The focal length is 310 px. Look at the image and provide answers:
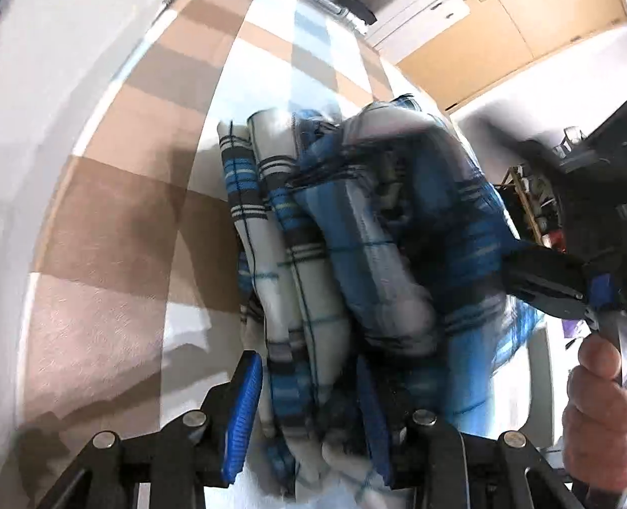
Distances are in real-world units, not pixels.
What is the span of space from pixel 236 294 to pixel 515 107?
7.890 ft

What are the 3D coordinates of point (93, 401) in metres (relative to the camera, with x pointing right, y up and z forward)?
(-0.089, -0.057, 0.091)

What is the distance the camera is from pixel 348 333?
0.12 metres

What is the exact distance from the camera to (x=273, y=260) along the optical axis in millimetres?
124

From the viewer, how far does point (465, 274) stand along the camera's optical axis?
10.2 cm

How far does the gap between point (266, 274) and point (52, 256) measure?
0.10 m

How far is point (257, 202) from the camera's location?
129 millimetres

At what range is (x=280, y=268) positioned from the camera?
0.12 meters

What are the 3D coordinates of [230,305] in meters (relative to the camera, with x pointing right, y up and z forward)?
(-0.041, -0.025, 0.148)

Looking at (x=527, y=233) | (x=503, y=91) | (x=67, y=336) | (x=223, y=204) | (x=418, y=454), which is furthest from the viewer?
(x=503, y=91)

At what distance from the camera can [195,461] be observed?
60mm

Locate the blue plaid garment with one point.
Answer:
[348, 242]

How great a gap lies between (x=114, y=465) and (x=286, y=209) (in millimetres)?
108

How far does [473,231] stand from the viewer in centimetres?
10.1

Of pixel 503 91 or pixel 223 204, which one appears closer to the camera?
pixel 223 204

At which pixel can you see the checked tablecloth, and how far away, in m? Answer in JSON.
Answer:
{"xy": [117, 222], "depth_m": 0.125}

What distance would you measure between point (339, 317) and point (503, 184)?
1871 millimetres

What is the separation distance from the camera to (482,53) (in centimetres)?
153.5

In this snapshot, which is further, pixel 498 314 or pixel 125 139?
pixel 125 139
